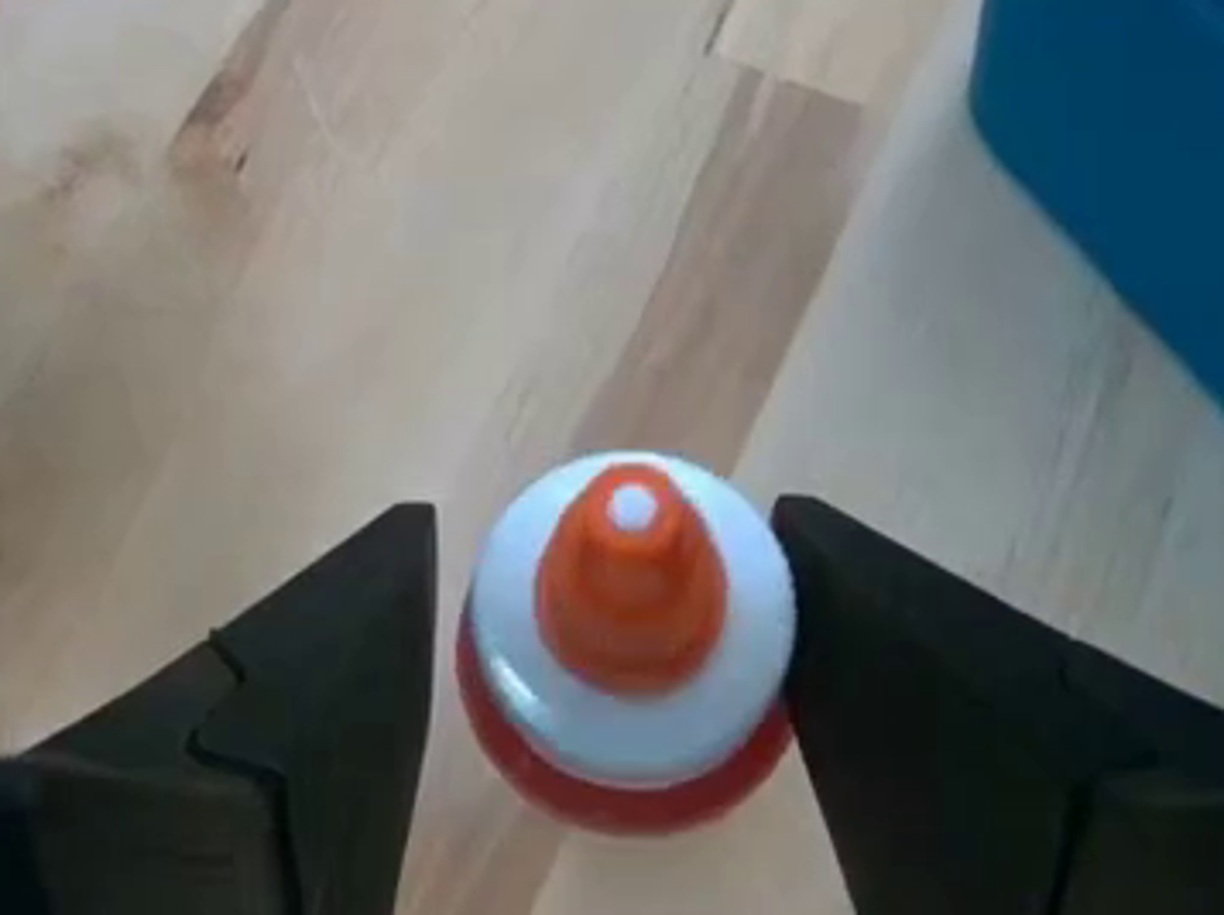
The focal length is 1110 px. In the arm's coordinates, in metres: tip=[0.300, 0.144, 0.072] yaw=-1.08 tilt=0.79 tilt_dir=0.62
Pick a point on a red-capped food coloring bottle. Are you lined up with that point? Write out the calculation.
Red-capped food coloring bottle: at (629, 604)
Where the gripper would land if it went straight down: (614, 557)
Error right in the picture ≈ 0.002 m
Error up in the picture ≈ -0.010 m
Picture right, in the arm's axes = (cos(yaw), sin(yaw)) = (cos(-1.08), sin(-1.08)) = (0.471, -0.882)
Picture up, in the arm's axes = (-sin(yaw), cos(yaw)) = (0.882, 0.471)
Move = error right × picture right + error up × picture up = 0.002 × (0.471, -0.882) + (-0.010) × (0.882, 0.471) = (-0.008, -0.006) m
Target = tip + move = (0.300, 0.144) + (-0.008, -0.006) = (0.292, 0.138) m
Distance to move = √((-0.008)² + (-0.006)²) = 0.010 m
Lined up (within 0.02 m)? 0.010 < 0.02, so yes
